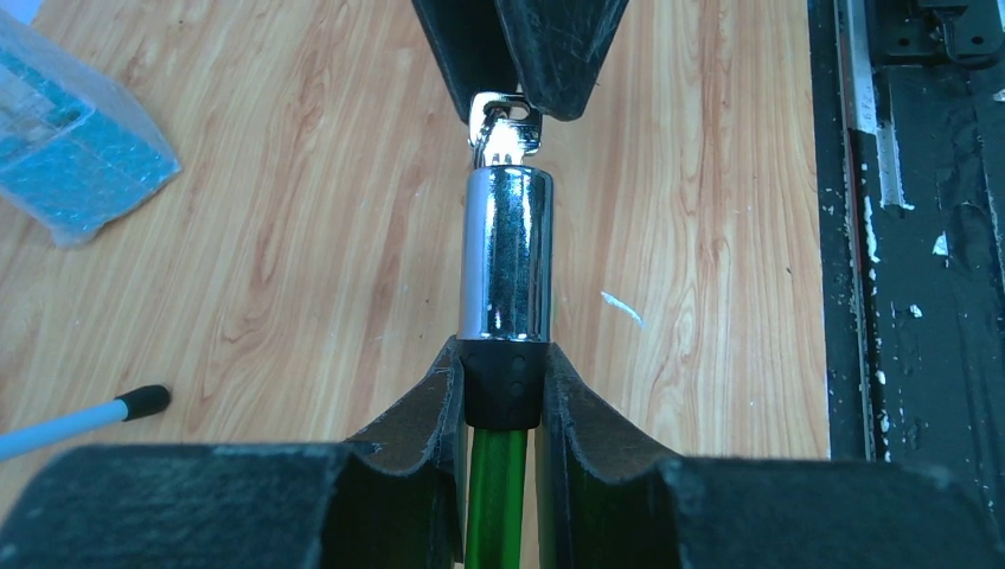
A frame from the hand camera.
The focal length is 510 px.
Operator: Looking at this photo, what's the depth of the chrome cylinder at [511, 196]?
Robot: roughly 112 mm
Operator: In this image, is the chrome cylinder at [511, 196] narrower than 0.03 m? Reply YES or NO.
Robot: YES
